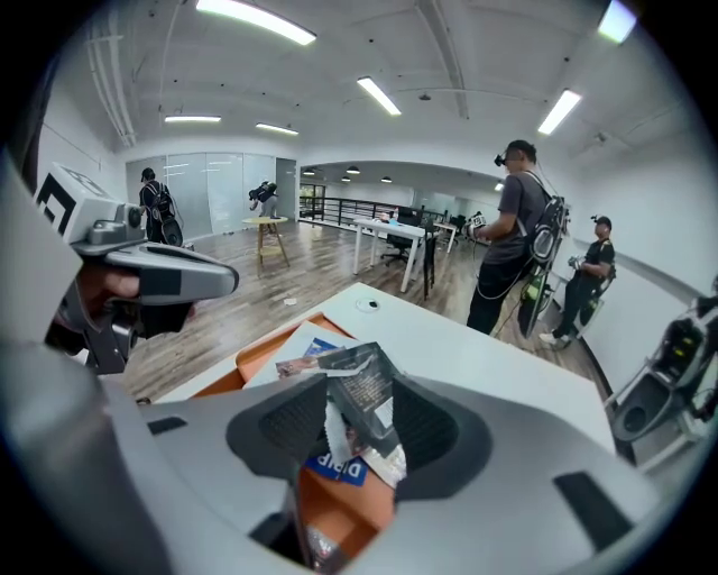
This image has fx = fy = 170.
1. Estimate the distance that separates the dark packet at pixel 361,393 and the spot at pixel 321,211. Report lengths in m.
It comes to 6.04 metres.
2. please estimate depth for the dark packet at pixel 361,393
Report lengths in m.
About 0.13 metres.
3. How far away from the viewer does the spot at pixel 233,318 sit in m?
Looks like 1.34 metres.
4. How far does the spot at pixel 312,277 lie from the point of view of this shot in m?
Somewhere near 2.18 metres.
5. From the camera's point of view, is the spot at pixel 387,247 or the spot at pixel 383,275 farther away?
The spot at pixel 387,247 lies farther out.
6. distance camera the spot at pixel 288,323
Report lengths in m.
Close to 0.33 metres.
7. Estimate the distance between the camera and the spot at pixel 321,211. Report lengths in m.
5.33 metres from the camera.
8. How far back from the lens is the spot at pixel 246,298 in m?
Approximately 1.63 metres.
